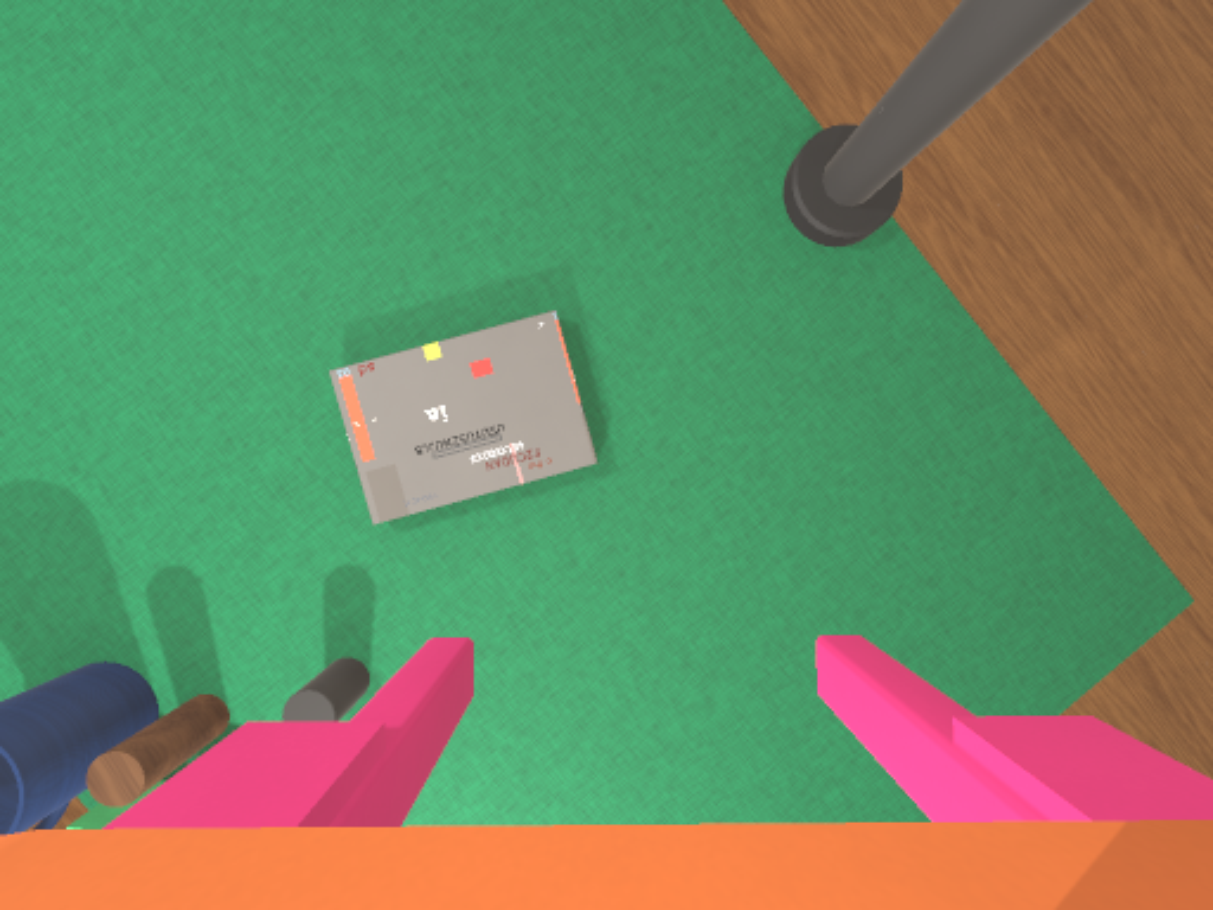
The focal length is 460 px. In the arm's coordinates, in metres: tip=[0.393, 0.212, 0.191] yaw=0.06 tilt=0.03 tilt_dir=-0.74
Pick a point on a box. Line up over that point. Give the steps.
Box: at (463, 418)
Going straight down, the gripper lands at: (611, 517)
Gap right in the picture ≈ -0.116 m
Gap up in the picture ≈ 0.082 m
Picture right, in the arm's axes = (cos(yaw), sin(yaw)) = (cos(0.06), sin(0.06)) = (0.998, 0.060)
Picture up, in the arm's axes = (-sin(yaw), cos(yaw)) = (-0.060, 0.998)
Move = gap right × picture right + gap up × picture up = -0.116 × (0.998, 0.060) + 0.082 × (-0.060, 0.998) = (-0.121, 0.075) m
New position = tip + move = (0.393, 0.212) + (-0.121, 0.075) = (0.272, 0.287) m
Distance to move = √((-0.121)² + 0.075²) = 0.142 m
Lined up before moving (within 0.02 m)? 0.142 ≥ 0.02, so no
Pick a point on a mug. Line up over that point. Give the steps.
Mug: at (65, 738)
Going straight down, the gripper lands at: (611, 517)
Gap right in the picture ≈ -0.378 m
Gap up in the picture ≈ -0.136 m
Picture right, in the arm's axes = (cos(yaw), sin(yaw)) = (cos(0.06), sin(0.06)) = (0.998, 0.060)
Picture up, in the arm's axes = (-sin(yaw), cos(yaw)) = (-0.060, 0.998)
Move = gap right × picture right + gap up × picture up = -0.378 × (0.998, 0.060) + (-0.136) × (-0.060, 0.998) = (-0.369, -0.158) m
New position = tip + move = (0.393, 0.212) + (-0.369, -0.158) = (0.024, 0.054) m
Distance to move = √((-0.369)² + (-0.158)²) = 0.401 m
Lined up before moving (within 0.02 m)? 0.401 ≥ 0.02, so no
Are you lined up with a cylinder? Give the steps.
Cylinder: at (328, 693)
Going straight down, the gripper lands at: (611, 517)
Gap right in the picture ≈ -0.208 m
Gap up in the picture ≈ -0.117 m
Picture right, in the arm's axes = (cos(yaw), sin(yaw)) = (cos(0.06), sin(0.06)) = (0.998, 0.060)
Picture up, in the arm's axes = (-sin(yaw), cos(yaw)) = (-0.060, 0.998)
Move = gap right × picture right + gap up × picture up = -0.208 × (0.998, 0.060) + (-0.117) × (-0.060, 0.998) = (-0.201, -0.129) m
New position = tip + move = (0.393, 0.212) + (-0.201, -0.129) = (0.192, 0.083) m
Distance to move = √((-0.201)² + (-0.129)²) = 0.239 m
Lined up (within 0.02 m)? 0.239 ≥ 0.02, so no
